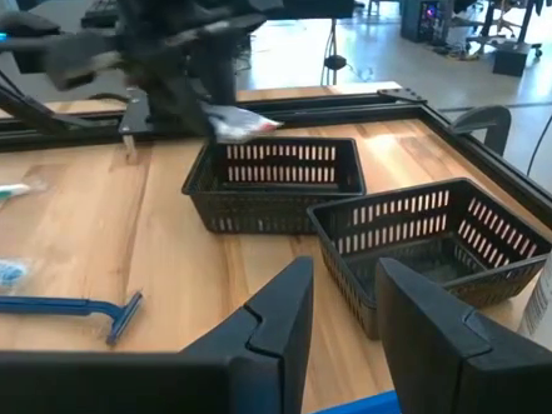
At what distance from the camera does the razor at pixel (60, 309) appear? Roughly is fine.
Answer:
30 centimetres
When you look at this photo, can you tell me which of the two, the point at (363, 186) or the point at (13, 204), is positioned farther away from the camera that took it?
Answer:
the point at (13, 204)
farther from camera: the point at (535, 144) or the point at (389, 232)?
Answer:
the point at (535, 144)
Could you estimate how far the point at (190, 310) is from the camera? Roughly is fine.
Answer:
31 centimetres
Camera-to-point at (403, 330) range? Roughly is fine.
Answer:
8 centimetres
For this image, determine the depth of the point at (438, 84). Roughly is fine.
Answer:
332 centimetres
Between the point at (190, 310) and the razor at pixel (60, 309), what's the distance? Roughly is fine.
Answer:
9 centimetres
